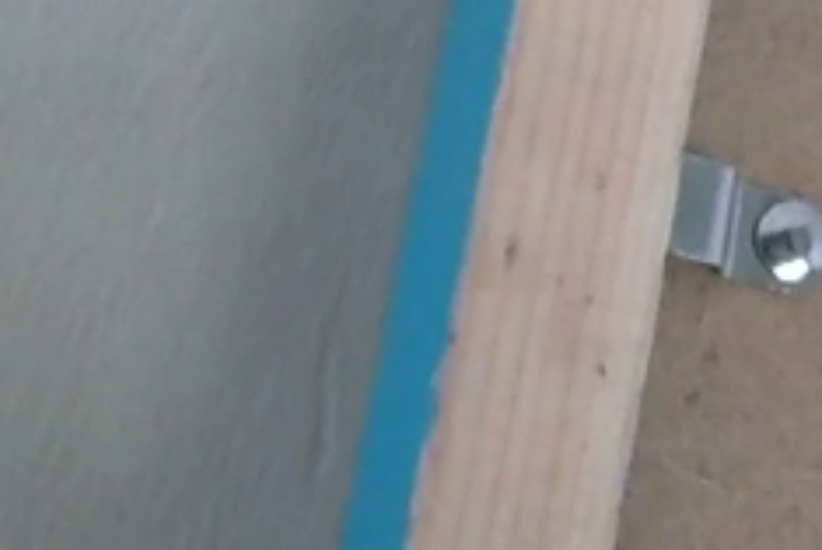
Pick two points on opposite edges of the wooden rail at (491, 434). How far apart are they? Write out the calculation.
True span ≈ 1.9 cm
Opposite edges: (369, 411), (626, 461)
Span in pixels = √((626 - 369)² + (461 - 411)²) = 262 px
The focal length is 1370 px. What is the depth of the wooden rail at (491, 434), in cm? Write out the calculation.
Distance = focal length · true span / span in pixels = 1370 · 1.9 / 262 = 9.9 cm
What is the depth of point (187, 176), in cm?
10.5
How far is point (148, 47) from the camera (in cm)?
10.4
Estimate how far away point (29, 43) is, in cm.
10.2
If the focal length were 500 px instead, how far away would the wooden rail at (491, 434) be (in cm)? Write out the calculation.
Distance = focal length · true span / span in pixels = 500 · 1.9 / 262 = 3.6 cm
